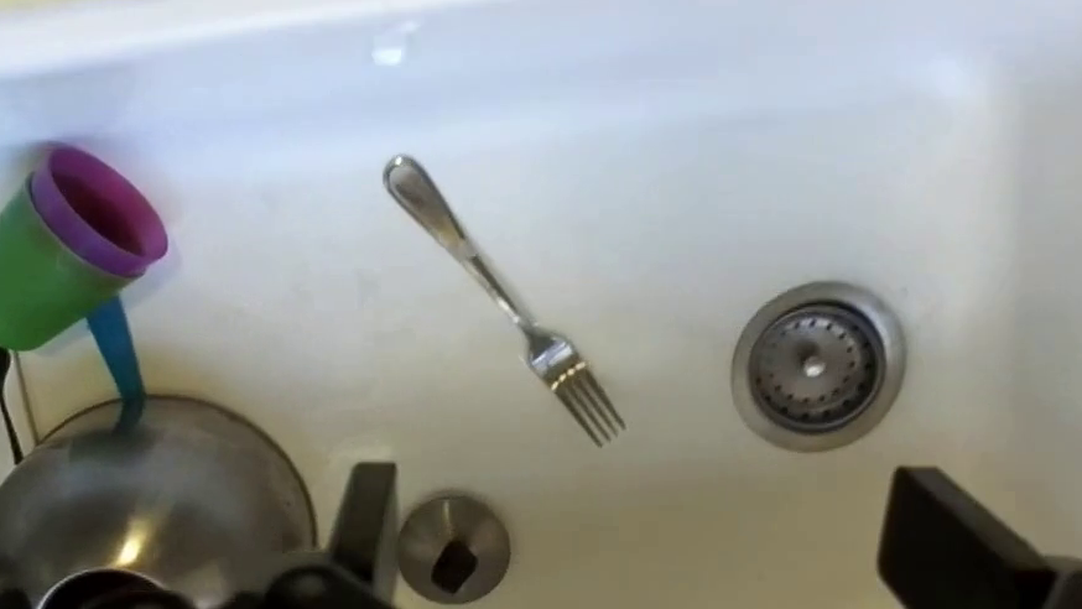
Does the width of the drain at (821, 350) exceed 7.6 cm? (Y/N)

Y

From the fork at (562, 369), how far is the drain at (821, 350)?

~16.6 cm

